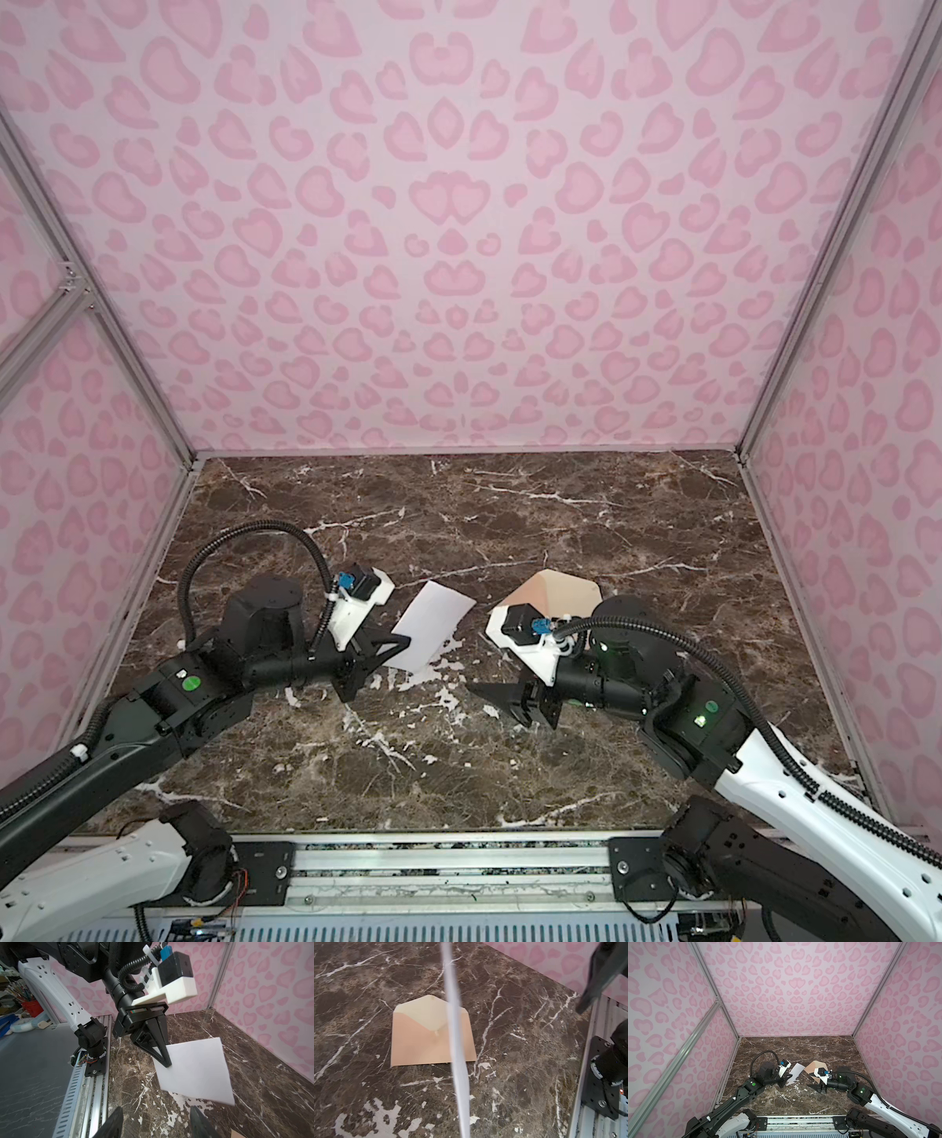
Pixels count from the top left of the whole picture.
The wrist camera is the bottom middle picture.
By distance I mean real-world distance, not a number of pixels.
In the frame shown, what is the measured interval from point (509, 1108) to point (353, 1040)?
12.15 inches

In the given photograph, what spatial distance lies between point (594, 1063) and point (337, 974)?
0.60 metres

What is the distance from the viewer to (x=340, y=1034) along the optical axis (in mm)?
347

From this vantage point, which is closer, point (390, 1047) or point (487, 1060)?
point (390, 1047)

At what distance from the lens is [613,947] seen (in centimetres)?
12.6

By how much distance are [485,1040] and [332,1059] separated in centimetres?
28.4

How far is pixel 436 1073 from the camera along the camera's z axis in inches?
13.42

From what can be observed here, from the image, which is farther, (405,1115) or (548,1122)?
(548,1122)

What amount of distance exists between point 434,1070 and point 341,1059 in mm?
158

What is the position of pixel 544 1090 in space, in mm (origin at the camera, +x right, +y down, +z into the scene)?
(145, 95, 368)

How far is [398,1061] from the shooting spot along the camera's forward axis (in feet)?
1.11

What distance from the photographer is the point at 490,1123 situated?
308mm

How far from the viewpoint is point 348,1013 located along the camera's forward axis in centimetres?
37.8

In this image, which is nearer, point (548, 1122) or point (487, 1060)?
point (548, 1122)

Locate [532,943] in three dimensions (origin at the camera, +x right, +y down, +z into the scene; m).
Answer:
(0.201, -0.299, 0.649)

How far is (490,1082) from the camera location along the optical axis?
353 mm

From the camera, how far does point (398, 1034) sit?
1.192 feet
